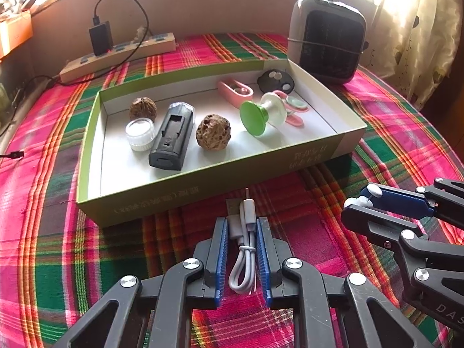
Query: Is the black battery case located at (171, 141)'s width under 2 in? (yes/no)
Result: Yes
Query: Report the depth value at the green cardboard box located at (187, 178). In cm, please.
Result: Around 11.9 cm
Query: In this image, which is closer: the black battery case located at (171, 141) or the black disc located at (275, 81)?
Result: The black battery case
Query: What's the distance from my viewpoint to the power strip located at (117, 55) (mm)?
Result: Around 298 mm
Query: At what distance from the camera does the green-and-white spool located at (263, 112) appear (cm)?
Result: Around 17.3 cm
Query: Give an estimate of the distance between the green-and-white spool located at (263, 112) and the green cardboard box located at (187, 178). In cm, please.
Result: Around 9.1 cm
